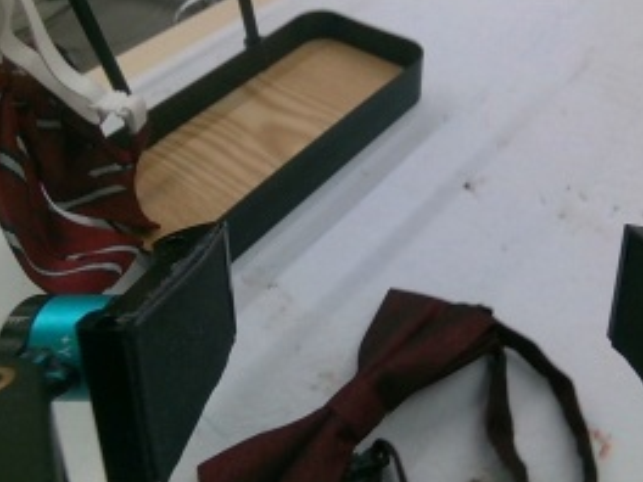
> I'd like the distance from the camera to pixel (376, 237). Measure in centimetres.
26.4 cm
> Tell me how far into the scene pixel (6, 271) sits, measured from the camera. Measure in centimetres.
28.3 cm
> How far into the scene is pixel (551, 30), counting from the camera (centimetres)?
35.6 cm
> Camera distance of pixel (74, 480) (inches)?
8.3 in
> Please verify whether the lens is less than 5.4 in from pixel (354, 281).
nope
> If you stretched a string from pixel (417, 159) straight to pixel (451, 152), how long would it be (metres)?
0.020 m
